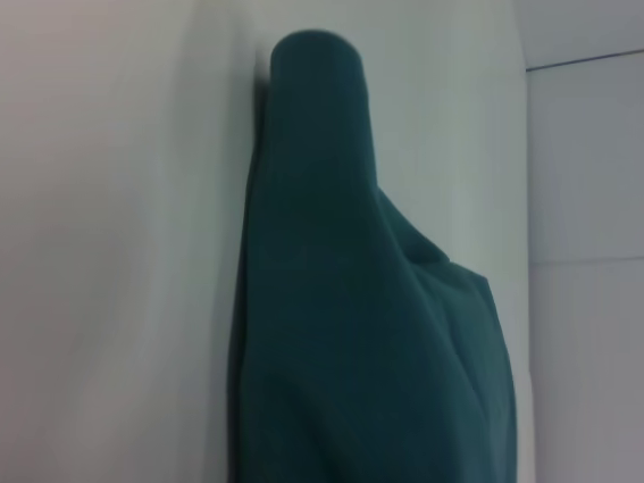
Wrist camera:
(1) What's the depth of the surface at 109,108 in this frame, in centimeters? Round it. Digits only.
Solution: 17
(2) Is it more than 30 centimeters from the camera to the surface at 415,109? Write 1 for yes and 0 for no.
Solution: 1
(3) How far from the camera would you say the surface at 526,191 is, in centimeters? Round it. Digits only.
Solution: 113
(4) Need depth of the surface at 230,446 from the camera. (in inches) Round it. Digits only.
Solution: 8
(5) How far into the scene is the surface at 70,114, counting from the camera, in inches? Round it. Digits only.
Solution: 6
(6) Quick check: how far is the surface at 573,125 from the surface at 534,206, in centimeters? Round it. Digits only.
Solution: 17
